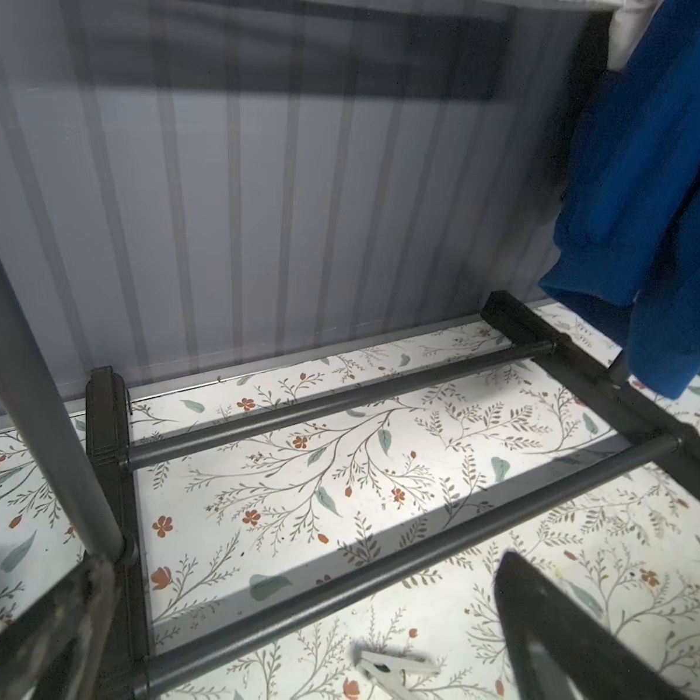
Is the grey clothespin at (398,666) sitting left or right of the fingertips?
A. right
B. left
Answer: A.
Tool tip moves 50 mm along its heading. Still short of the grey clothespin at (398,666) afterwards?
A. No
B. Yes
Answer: B.
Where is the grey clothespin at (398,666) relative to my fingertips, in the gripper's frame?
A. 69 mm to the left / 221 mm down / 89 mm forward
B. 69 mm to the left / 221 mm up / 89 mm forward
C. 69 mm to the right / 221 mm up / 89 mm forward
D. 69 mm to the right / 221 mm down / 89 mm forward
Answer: D.
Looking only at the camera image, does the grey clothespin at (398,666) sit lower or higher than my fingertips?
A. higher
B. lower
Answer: B.
